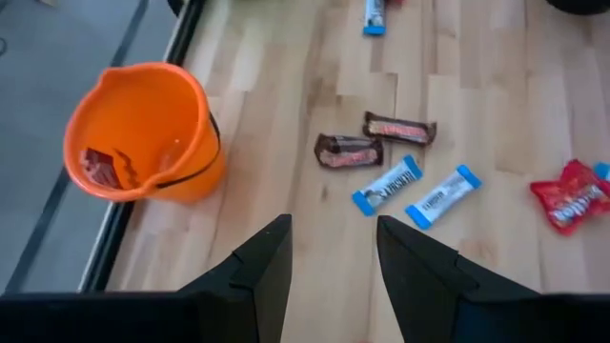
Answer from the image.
Operator: How much lateral travel brings the tool tip in line with the red candy located at (98, 166)? Tell me briefly.
Robot: Maybe 25.8 centimetres to the left.
Operator: tcp to the red candy located at (98, 166) along the approach axis, how far
Tell me briefly.
Robot: 24.5 centimetres ahead.
